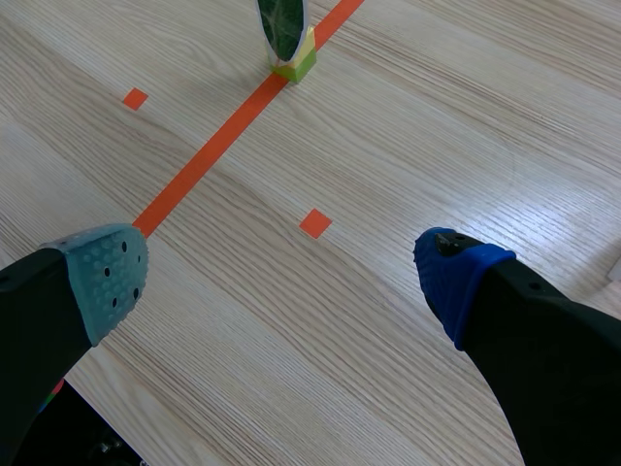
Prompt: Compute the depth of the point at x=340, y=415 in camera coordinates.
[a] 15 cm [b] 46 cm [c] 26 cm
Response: c

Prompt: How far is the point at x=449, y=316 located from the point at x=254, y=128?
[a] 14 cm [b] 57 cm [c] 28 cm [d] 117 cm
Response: c

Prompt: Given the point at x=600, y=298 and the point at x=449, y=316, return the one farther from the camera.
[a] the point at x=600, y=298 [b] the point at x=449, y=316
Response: a

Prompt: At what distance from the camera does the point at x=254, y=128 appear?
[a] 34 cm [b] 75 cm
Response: a

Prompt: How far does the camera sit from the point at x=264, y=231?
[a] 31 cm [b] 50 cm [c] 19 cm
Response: a

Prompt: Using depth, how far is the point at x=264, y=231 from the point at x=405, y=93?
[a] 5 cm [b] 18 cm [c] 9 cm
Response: b

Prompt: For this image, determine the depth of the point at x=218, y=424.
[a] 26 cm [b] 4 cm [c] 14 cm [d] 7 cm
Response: a

